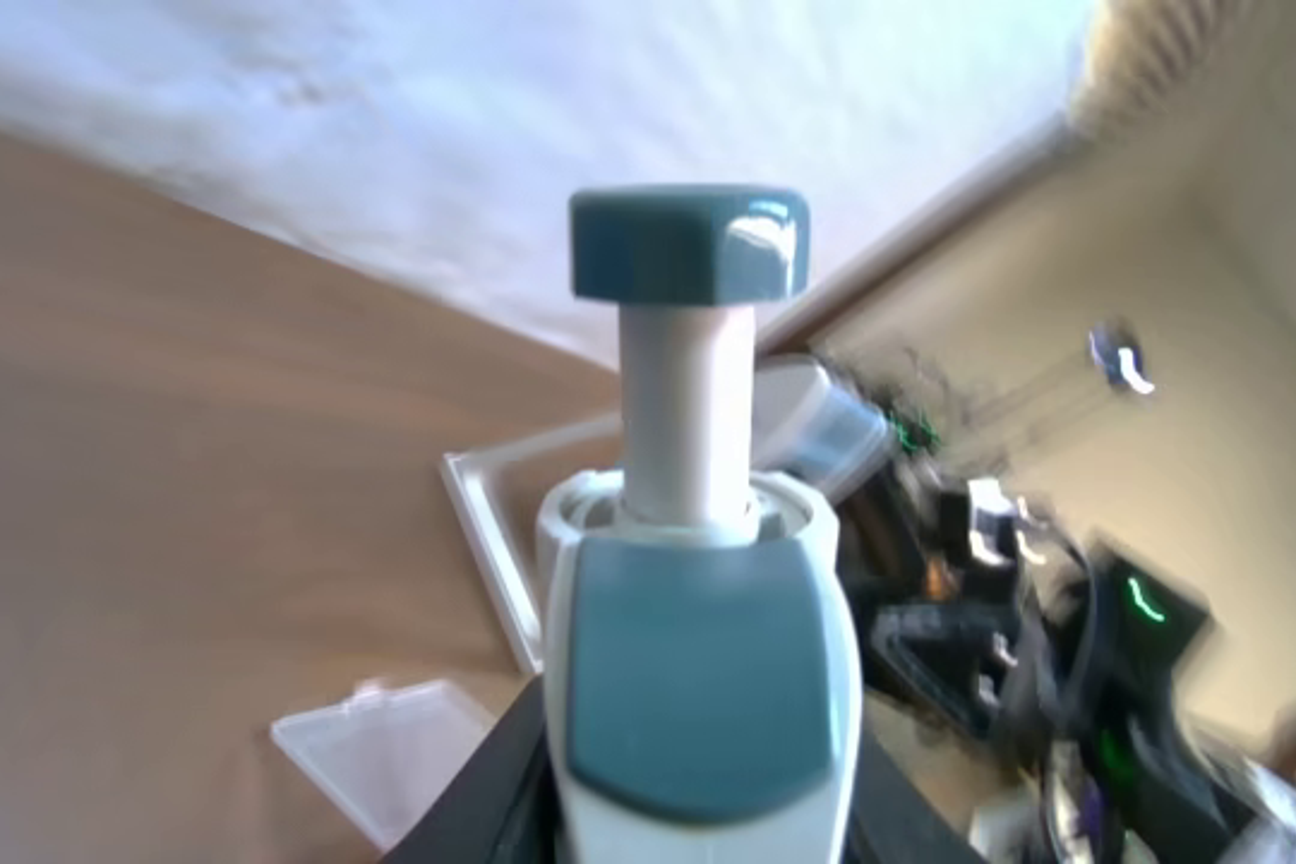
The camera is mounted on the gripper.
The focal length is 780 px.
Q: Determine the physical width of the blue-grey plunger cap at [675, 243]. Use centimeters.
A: 1.0 centimeters.
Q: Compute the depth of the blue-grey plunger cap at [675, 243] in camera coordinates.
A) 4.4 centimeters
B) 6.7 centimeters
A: B
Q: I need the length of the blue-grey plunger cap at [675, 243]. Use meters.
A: 0.021 meters.
